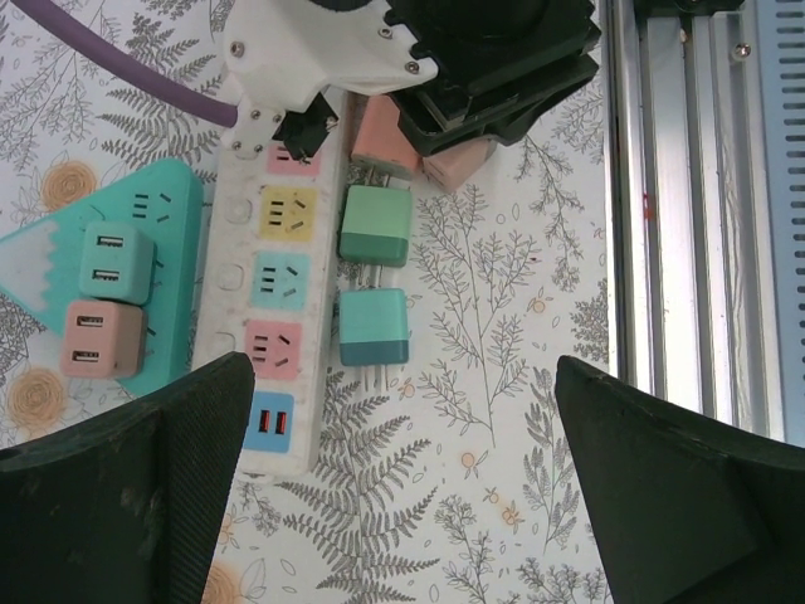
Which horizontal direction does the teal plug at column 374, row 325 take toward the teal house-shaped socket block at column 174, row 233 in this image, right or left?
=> Left.
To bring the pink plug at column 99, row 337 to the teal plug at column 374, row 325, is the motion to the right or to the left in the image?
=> Right.
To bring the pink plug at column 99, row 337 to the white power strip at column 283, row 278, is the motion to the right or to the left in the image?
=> Right.
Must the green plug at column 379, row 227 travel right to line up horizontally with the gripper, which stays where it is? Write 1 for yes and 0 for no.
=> 1
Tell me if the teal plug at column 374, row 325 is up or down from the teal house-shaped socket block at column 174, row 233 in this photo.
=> Down.
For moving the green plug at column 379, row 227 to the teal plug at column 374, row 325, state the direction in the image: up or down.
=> Down.
